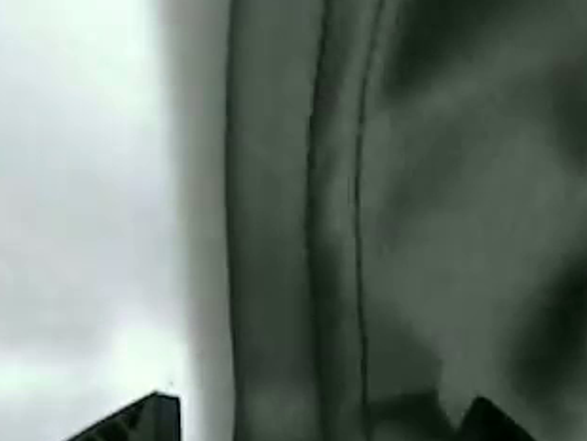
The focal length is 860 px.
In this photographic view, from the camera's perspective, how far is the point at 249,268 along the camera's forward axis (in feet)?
0.40

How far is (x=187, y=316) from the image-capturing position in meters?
0.13

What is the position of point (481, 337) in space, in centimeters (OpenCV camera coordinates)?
(2.8, 1.8, 13.2)

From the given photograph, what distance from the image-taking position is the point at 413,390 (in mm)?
132

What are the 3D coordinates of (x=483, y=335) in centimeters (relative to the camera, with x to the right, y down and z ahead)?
(2.9, 1.8, 13.3)

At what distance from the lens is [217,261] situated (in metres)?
0.13

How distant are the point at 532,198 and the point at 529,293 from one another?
15 millimetres

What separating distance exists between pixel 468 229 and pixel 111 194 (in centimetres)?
5.1

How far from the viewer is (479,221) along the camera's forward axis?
0.414 ft

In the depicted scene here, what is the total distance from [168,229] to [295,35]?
0.03 m

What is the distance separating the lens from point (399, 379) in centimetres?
13.1

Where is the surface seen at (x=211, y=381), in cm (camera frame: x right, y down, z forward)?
(-1.3, 2.6, 13.6)

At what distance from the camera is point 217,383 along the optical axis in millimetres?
136

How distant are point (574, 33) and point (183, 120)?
53 mm

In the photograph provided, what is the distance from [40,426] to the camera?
0.14 meters

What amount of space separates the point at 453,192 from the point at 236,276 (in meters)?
0.03

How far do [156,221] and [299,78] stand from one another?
3.0cm

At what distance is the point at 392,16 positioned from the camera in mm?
112
